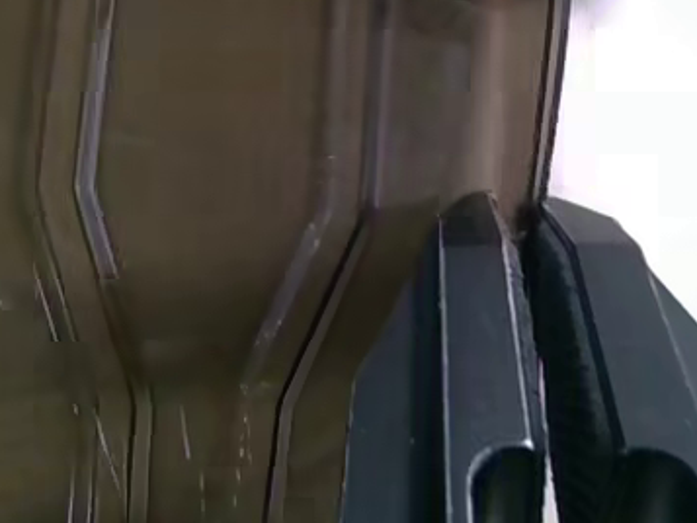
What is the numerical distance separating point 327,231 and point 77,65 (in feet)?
0.113

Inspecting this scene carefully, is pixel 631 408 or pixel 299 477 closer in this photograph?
pixel 631 408

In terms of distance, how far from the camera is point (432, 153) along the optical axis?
0.099 m

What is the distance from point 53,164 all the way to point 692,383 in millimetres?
69

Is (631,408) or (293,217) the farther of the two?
(293,217)

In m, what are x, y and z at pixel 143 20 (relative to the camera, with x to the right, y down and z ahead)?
(-0.024, -0.028, 0.088)

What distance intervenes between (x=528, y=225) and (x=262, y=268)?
0.034 metres

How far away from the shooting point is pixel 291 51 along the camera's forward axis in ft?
0.308

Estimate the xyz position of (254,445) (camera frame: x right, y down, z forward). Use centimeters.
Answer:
(-1.1, 2.2, 9.5)

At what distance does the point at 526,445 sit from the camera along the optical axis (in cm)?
6.0

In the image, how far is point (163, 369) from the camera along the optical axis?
9.1 cm

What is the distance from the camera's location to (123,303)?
9.0cm

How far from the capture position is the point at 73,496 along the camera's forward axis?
91 mm

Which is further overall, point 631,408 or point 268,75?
point 268,75

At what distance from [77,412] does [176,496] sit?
0.015 meters

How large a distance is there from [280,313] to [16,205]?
3.2cm

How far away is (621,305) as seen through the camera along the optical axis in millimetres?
70

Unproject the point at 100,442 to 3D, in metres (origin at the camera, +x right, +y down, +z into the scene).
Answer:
(-0.028, 0.020, 0.091)

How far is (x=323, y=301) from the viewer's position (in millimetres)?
96

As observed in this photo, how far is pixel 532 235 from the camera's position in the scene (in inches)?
3.64
